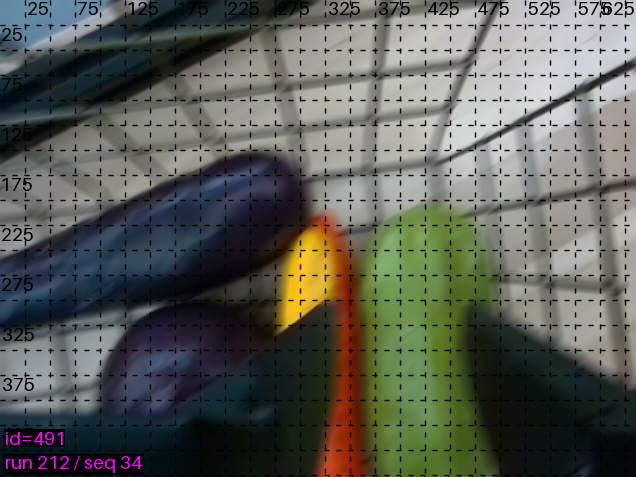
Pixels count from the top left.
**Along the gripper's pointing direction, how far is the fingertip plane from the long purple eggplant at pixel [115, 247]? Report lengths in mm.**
54 millimetres.

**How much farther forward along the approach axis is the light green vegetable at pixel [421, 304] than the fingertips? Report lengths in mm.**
42 millimetres.

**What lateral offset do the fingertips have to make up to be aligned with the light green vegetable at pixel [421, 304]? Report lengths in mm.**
10 millimetres to the right.

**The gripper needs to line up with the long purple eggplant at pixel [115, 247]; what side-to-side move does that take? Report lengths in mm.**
96 millimetres to the left.

